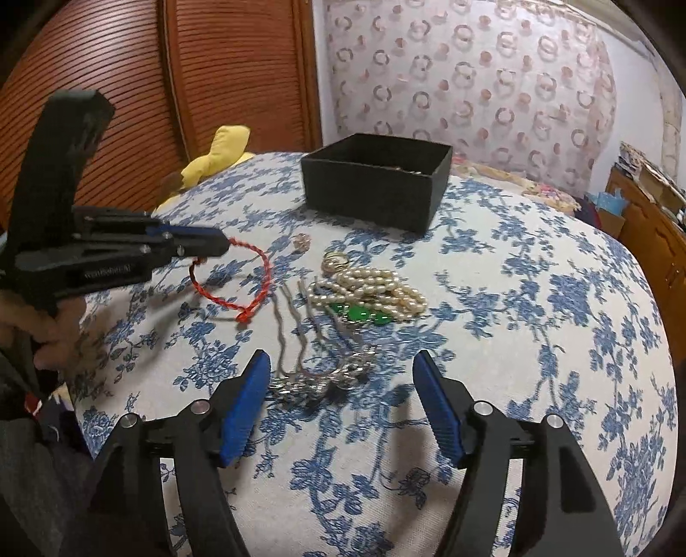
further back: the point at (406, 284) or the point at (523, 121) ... the point at (523, 121)
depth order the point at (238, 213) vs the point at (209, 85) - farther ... the point at (209, 85)
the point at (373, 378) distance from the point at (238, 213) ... 24.2 cm
